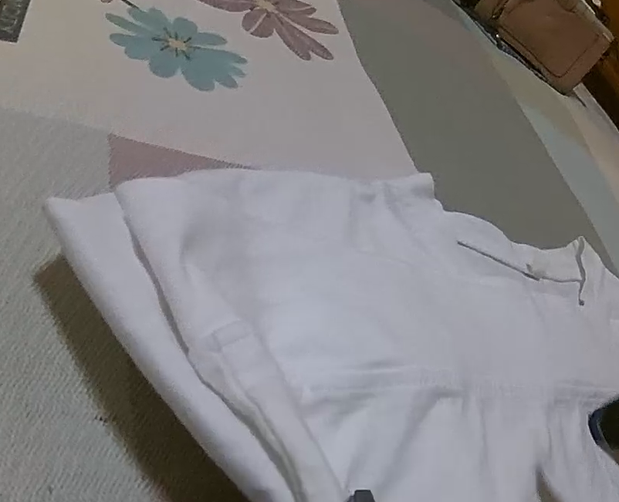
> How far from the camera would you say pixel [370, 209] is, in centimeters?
23.6 centimeters or so.
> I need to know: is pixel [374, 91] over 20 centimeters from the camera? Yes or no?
yes
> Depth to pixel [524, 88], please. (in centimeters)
It's roughly 62.0 centimeters from the lens.
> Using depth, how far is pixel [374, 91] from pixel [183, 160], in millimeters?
178 millimeters or so.
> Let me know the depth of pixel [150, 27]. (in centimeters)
The camera is 24.9 centimeters from pixel [150, 27].
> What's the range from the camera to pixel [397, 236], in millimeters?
Roughly 235 millimeters.
